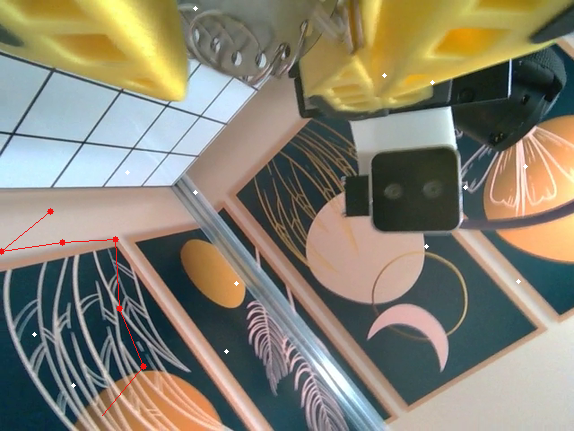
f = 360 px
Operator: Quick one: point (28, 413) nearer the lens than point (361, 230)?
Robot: yes
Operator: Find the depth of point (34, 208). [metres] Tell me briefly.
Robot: About 0.533 m from the camera.
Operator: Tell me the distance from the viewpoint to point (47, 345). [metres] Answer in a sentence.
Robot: The depth is 0.419 m.
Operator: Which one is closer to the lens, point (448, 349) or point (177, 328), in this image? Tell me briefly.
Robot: Looks like point (177, 328).
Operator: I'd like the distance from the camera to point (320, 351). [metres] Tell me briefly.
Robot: Looks like 0.802 m.
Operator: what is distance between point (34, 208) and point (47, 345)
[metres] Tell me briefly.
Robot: Around 0.222 m.
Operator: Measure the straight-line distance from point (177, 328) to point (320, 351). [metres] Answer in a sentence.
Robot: I get 0.357 m.
